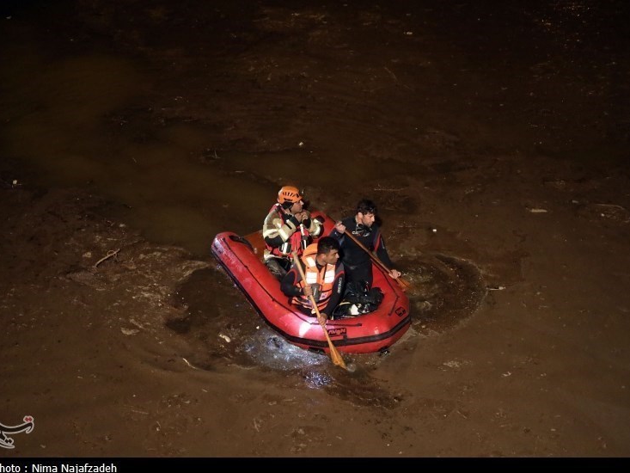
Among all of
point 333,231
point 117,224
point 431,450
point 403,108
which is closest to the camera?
point 431,450

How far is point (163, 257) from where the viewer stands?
8454 mm

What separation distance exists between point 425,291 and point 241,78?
5.87m

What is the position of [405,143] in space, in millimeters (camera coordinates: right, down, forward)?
(1380, -1425, 10452)

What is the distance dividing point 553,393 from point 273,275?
3.14 meters

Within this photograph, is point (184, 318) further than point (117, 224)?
No

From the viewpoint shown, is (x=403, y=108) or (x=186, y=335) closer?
(x=186, y=335)

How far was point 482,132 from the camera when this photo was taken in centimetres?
1064

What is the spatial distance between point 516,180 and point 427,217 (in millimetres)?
1582

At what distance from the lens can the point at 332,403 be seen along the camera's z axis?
21.7 feet

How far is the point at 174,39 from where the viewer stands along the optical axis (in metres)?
13.0

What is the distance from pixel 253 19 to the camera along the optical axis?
13.6 m

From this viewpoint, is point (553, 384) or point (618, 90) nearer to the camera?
point (553, 384)

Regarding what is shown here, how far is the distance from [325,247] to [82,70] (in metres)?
7.71

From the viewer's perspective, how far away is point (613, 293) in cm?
779

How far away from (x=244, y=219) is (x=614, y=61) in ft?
25.1

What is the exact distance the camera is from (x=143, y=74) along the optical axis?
12.1m

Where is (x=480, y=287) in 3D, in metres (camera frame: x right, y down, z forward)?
(1.93, 0.59, 7.93)

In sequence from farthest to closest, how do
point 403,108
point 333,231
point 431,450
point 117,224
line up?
point 403,108 → point 117,224 → point 333,231 → point 431,450

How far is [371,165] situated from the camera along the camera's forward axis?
1002 cm

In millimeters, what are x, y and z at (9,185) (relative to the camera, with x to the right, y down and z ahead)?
(-4296, -718, 9672)

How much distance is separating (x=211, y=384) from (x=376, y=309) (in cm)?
183

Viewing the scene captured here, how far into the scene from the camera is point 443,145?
10.4m
